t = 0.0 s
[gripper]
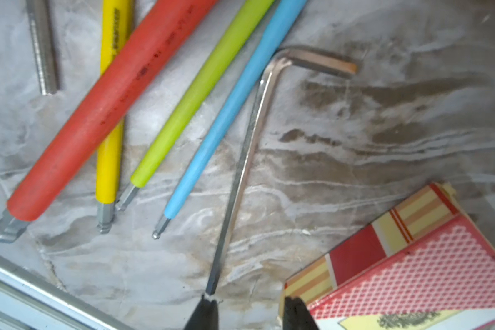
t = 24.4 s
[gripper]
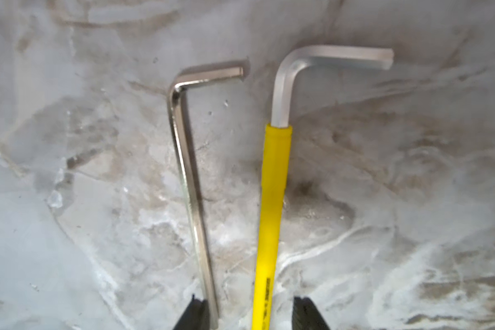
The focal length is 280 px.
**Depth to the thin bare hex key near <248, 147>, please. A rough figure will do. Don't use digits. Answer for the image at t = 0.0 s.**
Twelve centimetres.

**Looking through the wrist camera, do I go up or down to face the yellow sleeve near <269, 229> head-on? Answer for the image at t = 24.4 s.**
Up.

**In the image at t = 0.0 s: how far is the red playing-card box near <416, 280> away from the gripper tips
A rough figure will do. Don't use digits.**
Seven centimetres.

